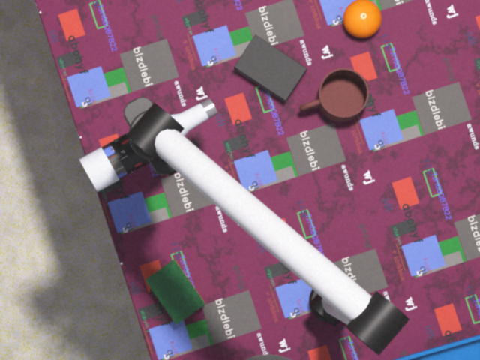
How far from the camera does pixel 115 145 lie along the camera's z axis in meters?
2.716

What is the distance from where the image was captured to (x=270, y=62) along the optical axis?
294.4 centimetres

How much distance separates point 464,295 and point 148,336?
0.553 meters

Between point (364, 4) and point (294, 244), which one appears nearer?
point (294, 244)

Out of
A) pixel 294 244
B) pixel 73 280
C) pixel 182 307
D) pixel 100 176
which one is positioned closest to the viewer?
pixel 294 244

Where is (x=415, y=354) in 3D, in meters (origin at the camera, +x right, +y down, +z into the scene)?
(0.301, 0.300, 2.929)

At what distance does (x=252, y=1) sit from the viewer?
2.987 meters

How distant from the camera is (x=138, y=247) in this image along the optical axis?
9.718 ft

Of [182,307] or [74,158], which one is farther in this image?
[74,158]

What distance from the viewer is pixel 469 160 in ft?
9.747

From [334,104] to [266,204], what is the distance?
210 millimetres

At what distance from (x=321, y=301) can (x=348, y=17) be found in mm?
496

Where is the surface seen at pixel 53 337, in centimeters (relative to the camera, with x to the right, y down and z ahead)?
(-39.9, 33.8, 364.7)

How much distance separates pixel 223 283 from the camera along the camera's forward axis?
295.8cm

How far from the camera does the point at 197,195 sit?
2967 millimetres

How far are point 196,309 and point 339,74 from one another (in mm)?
478

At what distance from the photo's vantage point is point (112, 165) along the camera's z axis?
2.707 metres

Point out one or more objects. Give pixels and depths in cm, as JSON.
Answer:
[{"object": "sponge", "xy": [175, 292], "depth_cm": 292.0}, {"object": "mug", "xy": [340, 95], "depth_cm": 297.4}]
